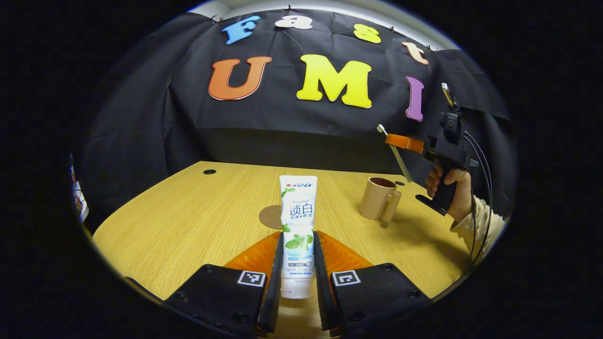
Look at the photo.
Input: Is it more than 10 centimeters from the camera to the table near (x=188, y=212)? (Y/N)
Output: Y
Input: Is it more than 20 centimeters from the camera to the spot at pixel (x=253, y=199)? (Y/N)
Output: Y
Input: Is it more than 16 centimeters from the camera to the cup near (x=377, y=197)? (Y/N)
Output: Y
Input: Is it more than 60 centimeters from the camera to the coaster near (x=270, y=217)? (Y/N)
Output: N
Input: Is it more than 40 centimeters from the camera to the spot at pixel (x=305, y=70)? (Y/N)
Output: Y
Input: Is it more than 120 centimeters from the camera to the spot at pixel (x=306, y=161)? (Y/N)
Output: N
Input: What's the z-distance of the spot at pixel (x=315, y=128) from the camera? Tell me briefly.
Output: Looking through the camera, the spot at pixel (x=315, y=128) is about 59.7 centimeters away.
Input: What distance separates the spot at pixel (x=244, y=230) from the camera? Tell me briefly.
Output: The distance between the lens and the spot at pixel (x=244, y=230) is 24.6 centimeters.
